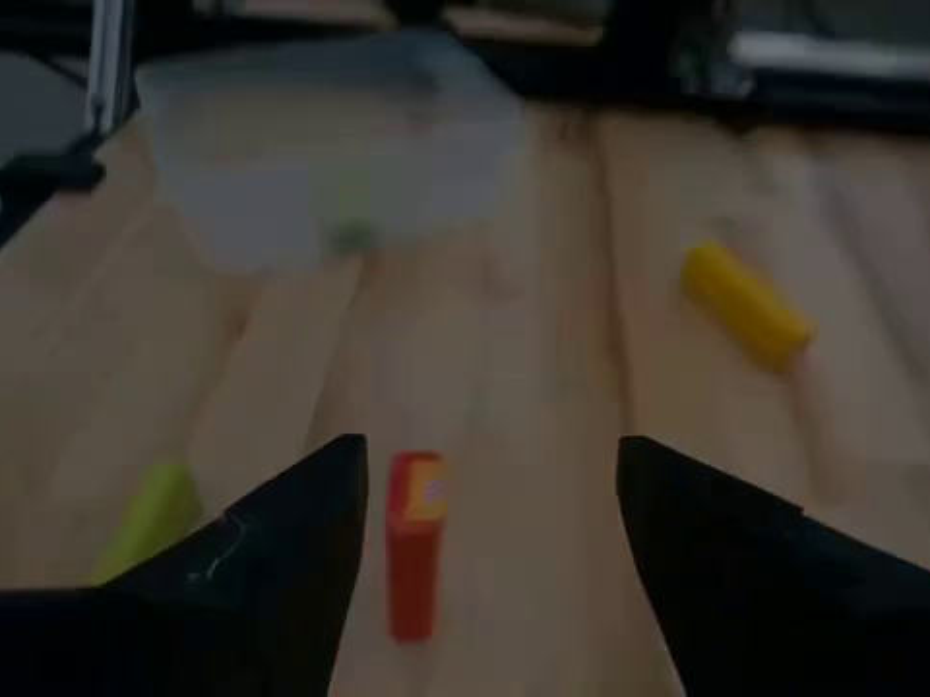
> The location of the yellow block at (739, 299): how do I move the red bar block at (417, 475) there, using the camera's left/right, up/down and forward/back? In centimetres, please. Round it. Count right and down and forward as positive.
(15, -6, 14)
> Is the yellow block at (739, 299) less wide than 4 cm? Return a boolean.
True
